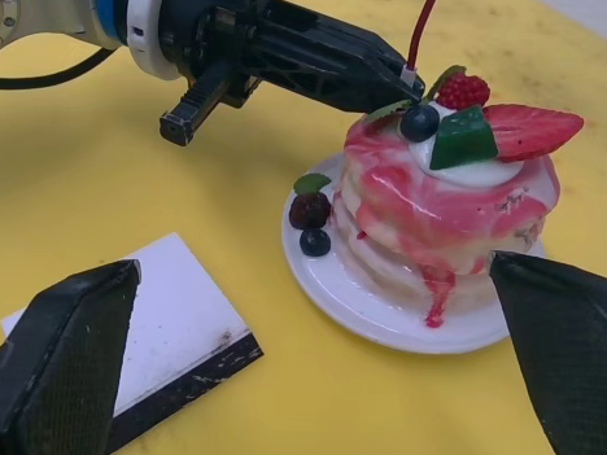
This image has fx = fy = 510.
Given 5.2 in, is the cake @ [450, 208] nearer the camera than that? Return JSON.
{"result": false}
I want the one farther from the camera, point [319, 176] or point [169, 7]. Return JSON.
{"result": "point [319, 176]"}
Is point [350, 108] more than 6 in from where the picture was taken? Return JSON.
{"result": true}
